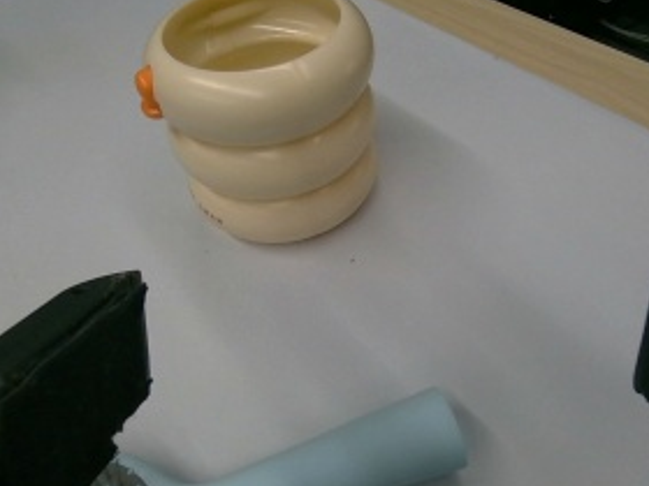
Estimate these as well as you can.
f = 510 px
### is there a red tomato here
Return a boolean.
False

### Locate a cream ringed holder with one point.
(x=270, y=109)

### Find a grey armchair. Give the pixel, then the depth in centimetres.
I'd need a view that shows the grey armchair, and this one doesn't.

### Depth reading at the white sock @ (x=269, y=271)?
I don't see the white sock anywhere in the frame.

